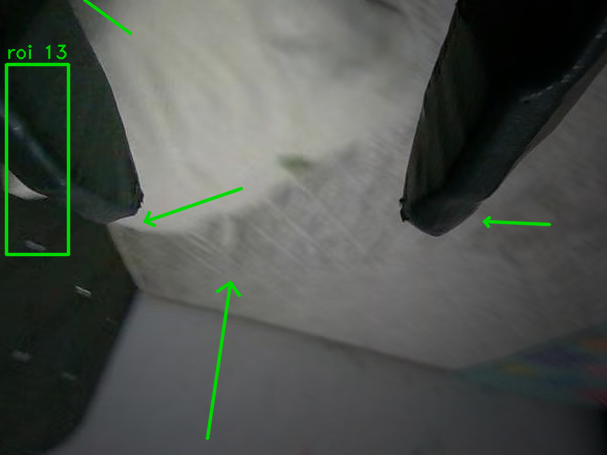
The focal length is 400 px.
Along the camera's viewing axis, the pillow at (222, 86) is 391 millimetres out.
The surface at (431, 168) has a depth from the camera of 78 millimetres.
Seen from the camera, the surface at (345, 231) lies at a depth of 843 millimetres.
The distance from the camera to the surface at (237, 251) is 1013 millimetres.
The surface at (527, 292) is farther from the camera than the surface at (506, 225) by 190 millimetres.
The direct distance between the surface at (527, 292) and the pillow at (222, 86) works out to 835 millimetres.
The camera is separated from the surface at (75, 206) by 86 millimetres.
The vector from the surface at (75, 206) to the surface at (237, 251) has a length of 937 millimetres.
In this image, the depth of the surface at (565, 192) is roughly 627 millimetres.
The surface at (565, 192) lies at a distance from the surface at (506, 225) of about 116 millimetres.
